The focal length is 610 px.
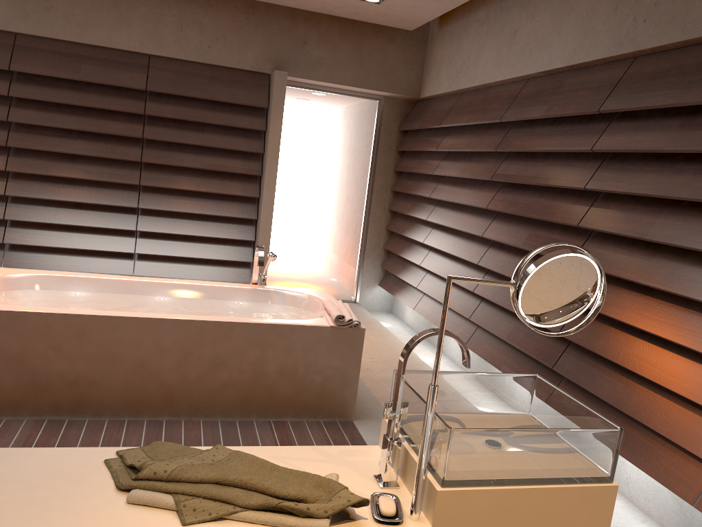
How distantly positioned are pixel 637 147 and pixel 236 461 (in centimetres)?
228

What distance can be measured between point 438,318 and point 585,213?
1795 millimetres

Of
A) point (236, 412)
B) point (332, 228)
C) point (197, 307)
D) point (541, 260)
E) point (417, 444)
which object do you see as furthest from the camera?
point (332, 228)

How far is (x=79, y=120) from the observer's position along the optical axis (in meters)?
4.80

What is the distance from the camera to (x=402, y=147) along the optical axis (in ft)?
18.5

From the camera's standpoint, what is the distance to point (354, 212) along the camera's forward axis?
5.85 meters

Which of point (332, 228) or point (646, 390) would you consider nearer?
point (646, 390)

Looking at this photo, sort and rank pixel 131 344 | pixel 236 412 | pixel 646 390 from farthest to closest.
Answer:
pixel 236 412 → pixel 131 344 → pixel 646 390

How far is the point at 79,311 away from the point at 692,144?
8.88 ft

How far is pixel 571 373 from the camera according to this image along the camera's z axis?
3052 mm

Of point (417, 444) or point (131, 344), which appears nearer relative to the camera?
point (417, 444)

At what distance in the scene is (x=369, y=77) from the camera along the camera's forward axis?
17.6 feet

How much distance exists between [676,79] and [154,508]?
2.61 metres

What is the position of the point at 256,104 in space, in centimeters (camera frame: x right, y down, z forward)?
(-79, -133, 509)

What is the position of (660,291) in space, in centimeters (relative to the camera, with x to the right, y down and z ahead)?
(134, 12, 264)

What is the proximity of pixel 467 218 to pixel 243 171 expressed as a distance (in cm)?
199

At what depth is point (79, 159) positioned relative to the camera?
4885 millimetres

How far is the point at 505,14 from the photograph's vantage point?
4116mm

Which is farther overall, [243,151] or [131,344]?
[243,151]

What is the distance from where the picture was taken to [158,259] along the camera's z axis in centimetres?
518

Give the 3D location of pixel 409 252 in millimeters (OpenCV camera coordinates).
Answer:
(515, -93, 5341)

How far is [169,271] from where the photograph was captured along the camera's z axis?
5172 mm

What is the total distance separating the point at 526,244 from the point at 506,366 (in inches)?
29.3
